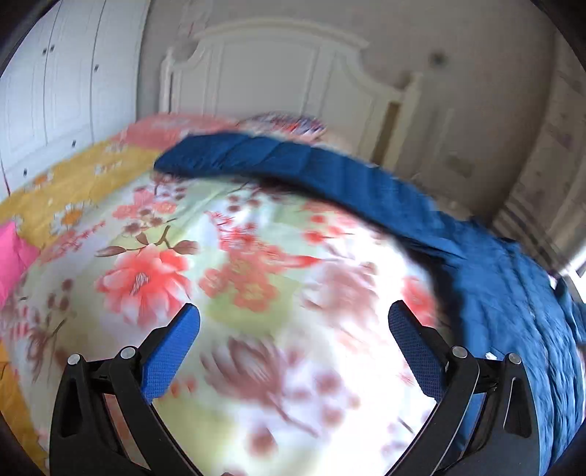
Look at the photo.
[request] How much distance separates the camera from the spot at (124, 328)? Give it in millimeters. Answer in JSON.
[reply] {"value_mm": 114}
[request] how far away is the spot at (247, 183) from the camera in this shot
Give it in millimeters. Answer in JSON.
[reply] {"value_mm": 261}
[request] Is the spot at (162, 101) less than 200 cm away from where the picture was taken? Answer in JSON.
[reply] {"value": true}
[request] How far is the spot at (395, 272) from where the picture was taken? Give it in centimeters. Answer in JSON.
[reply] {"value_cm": 24.6}
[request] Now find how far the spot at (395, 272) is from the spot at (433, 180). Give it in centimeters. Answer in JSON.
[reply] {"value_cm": 101.1}
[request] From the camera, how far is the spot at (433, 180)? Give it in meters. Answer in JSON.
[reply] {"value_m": 0.980}
